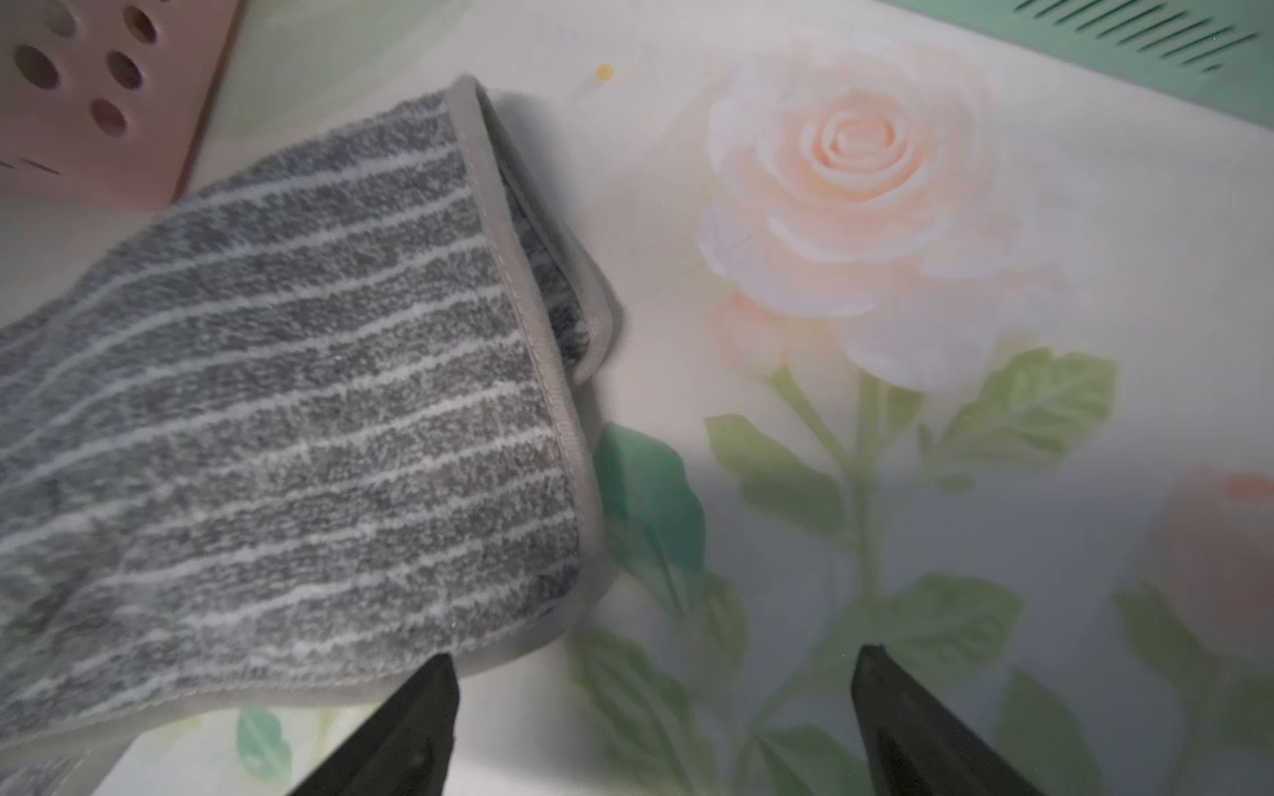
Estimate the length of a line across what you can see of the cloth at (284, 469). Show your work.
Real size: about 13.9 cm
Endpoints: (206, 190), (350, 701)
Size in the image = sqrt((350 - 206)^2 + (701 - 190)^2) = 531 px
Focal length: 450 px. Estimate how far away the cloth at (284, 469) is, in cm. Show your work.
Distance = focal length * real size / size in the image = 450 * 13.9 / 531 = 11.8 cm
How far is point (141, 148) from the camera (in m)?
0.134
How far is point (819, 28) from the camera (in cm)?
15.7
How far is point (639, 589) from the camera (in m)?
0.127
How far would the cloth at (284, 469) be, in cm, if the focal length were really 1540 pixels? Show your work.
Distance = focal length * real size / size in the image = 1540 * 13.9 / 531 = 40.3 cm
